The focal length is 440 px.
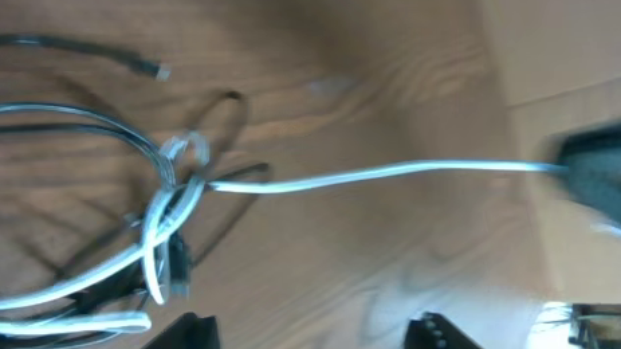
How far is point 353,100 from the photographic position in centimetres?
49.1

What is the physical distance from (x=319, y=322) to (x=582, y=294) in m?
0.70

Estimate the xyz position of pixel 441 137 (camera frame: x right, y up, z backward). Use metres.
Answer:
(0.190, 0.053, -0.628)

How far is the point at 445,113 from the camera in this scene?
650mm

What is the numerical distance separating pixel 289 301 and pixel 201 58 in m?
0.22

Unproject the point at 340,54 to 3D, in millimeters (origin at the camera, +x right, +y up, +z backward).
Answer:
(33, 133, -488)

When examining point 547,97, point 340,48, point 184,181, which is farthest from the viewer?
point 547,97

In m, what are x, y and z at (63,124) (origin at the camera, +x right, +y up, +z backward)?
(-0.154, 0.031, -0.273)

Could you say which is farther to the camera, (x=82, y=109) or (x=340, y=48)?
(x=340, y=48)

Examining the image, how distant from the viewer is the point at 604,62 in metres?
0.72

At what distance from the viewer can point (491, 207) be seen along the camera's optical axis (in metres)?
0.71

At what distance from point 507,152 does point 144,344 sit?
72.3 centimetres

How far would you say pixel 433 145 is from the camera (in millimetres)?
607

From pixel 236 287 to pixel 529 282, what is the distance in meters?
0.65

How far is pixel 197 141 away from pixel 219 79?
59mm

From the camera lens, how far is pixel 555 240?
845 millimetres

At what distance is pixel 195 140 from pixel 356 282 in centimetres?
22.1

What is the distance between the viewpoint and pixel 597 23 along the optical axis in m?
0.72

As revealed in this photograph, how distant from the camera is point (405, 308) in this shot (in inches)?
19.69

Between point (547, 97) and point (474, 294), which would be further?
point (547, 97)

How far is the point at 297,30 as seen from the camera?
0.44m

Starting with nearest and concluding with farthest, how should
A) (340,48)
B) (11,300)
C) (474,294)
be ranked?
(11,300), (340,48), (474,294)
